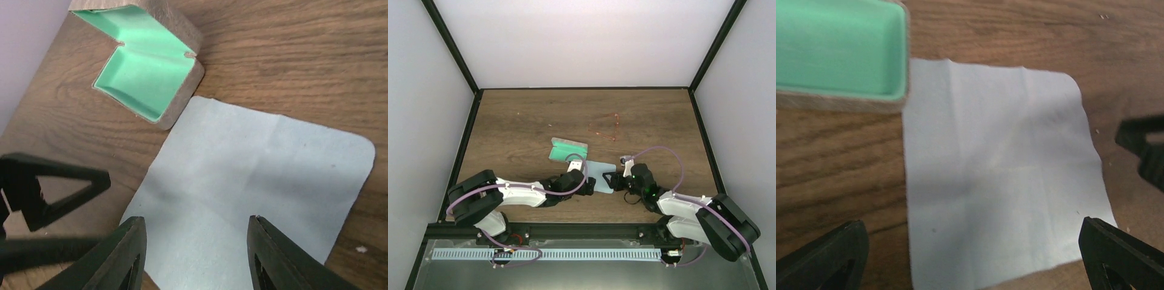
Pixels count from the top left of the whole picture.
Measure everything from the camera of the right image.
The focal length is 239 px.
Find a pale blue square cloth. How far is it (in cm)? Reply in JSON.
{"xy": [1001, 181], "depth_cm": 14.5}
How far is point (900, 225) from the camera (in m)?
0.118
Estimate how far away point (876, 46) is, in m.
0.137
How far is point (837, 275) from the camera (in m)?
0.081
